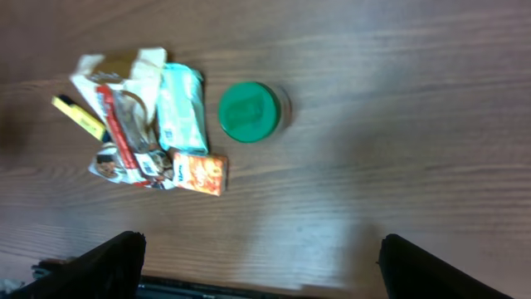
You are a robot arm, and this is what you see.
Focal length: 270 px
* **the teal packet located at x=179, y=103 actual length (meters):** 0.13
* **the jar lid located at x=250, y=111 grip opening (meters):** 0.07
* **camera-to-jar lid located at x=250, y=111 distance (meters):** 0.29
